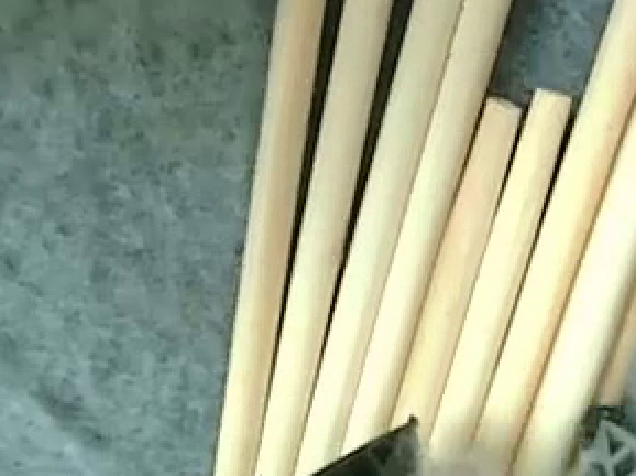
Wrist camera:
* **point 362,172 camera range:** 12.8 centimetres
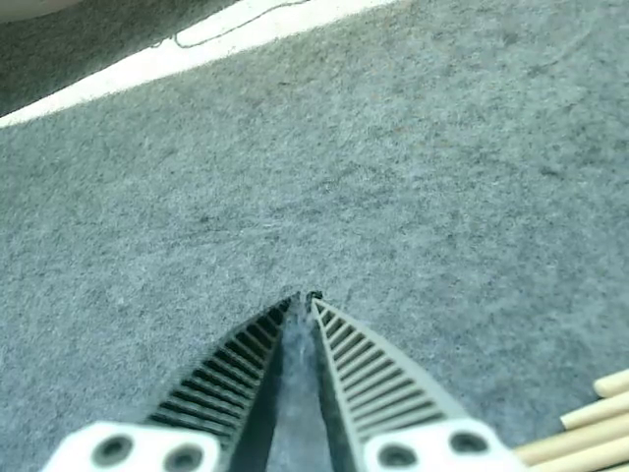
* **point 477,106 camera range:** 20.3 centimetres
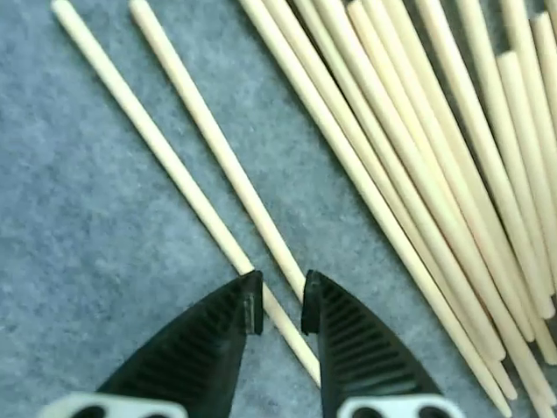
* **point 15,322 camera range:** 14.9 centimetres
